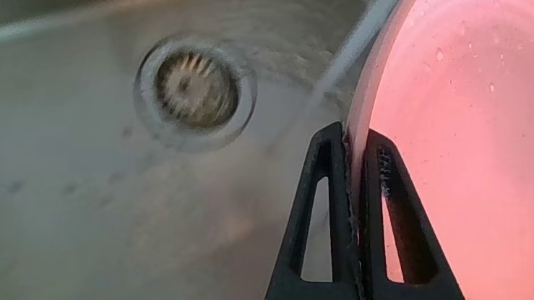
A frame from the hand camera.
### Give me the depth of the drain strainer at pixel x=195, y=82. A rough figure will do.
It's 48 centimeters away.

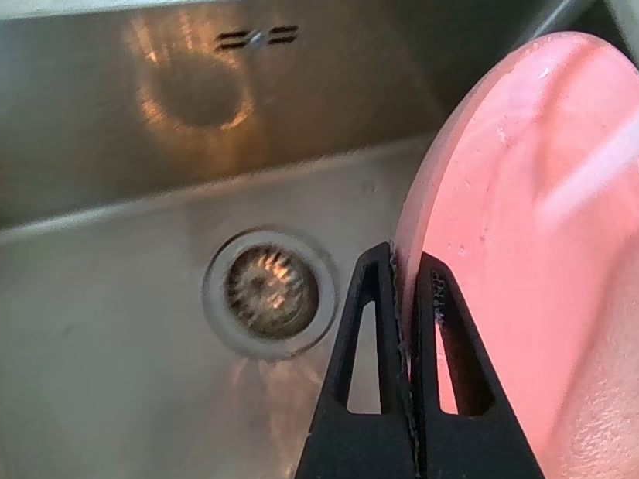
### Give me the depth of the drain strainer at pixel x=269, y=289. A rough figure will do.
It's 45 centimeters away.

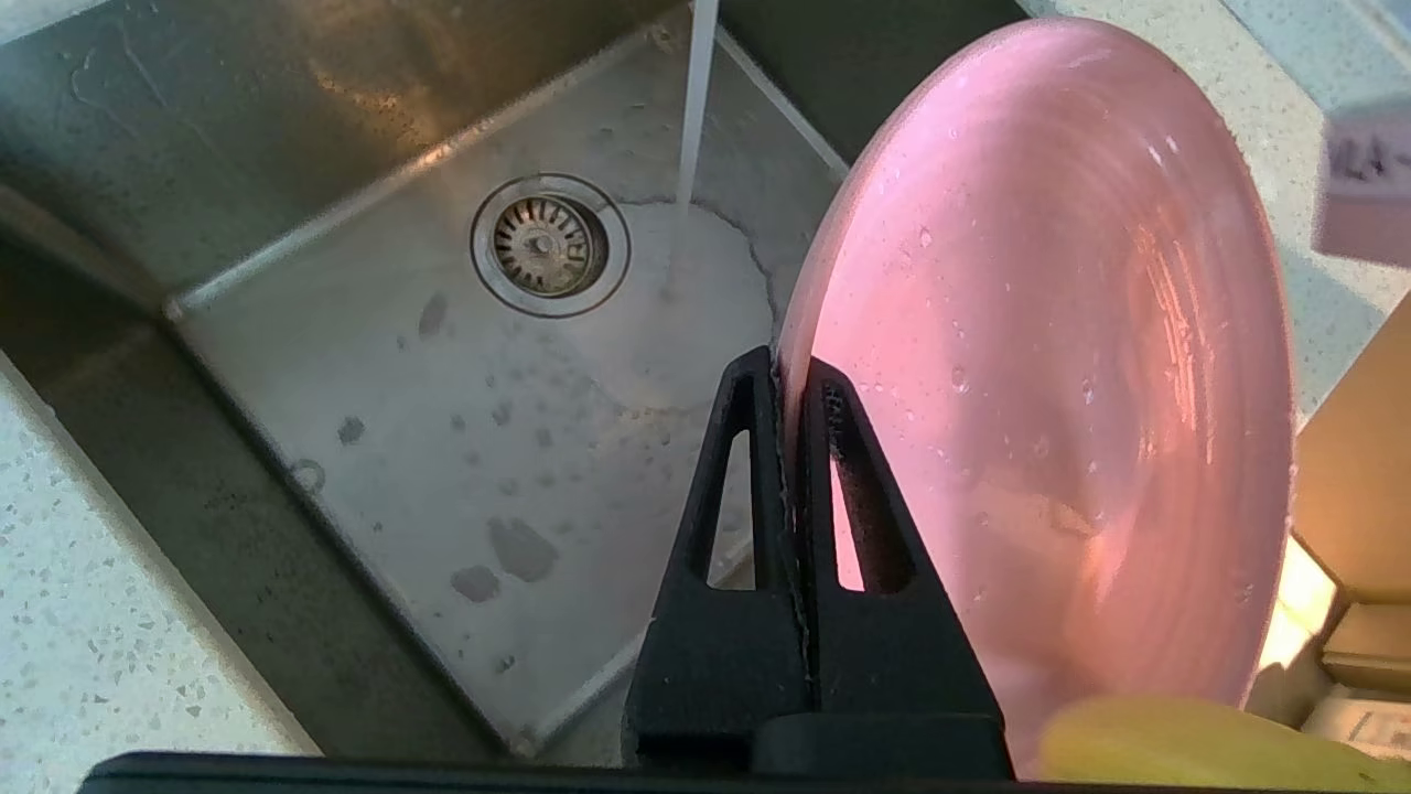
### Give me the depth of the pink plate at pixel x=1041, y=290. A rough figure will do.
It's 19 centimeters away.

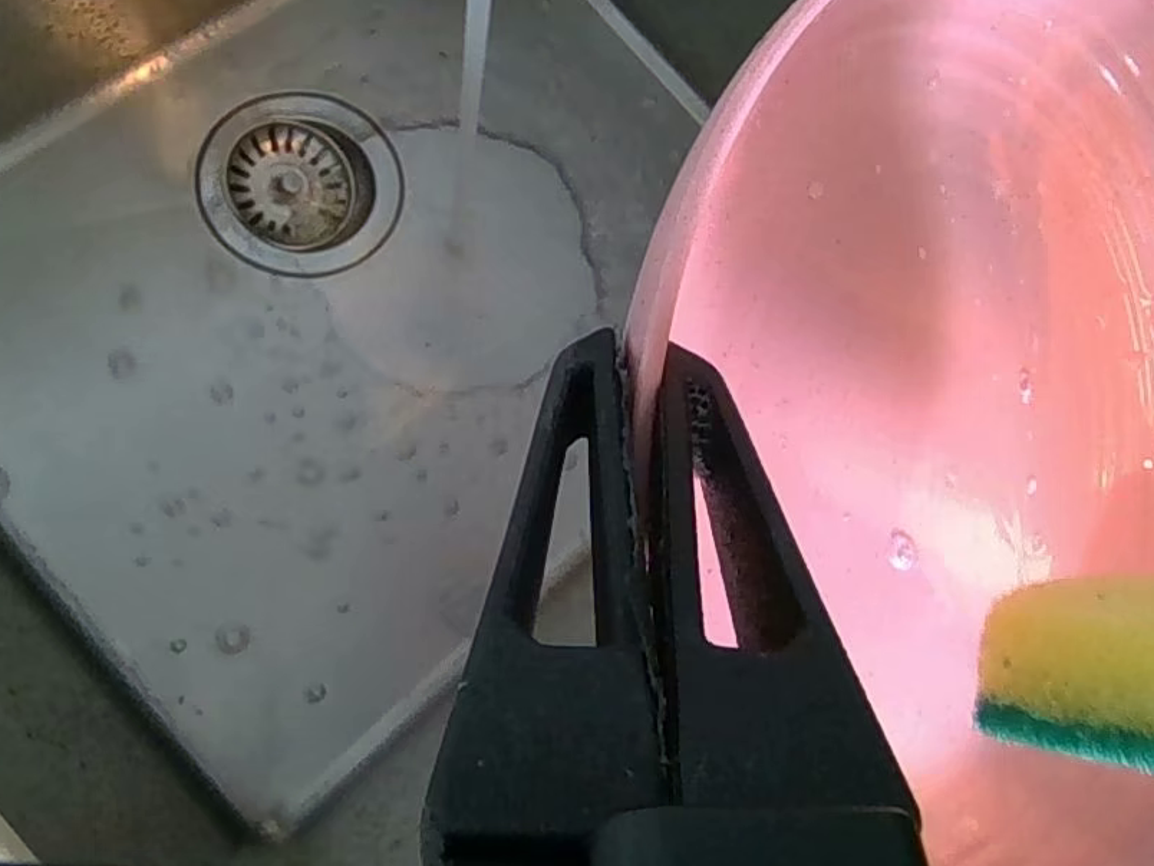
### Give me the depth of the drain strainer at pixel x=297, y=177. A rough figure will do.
It's 55 centimeters away.

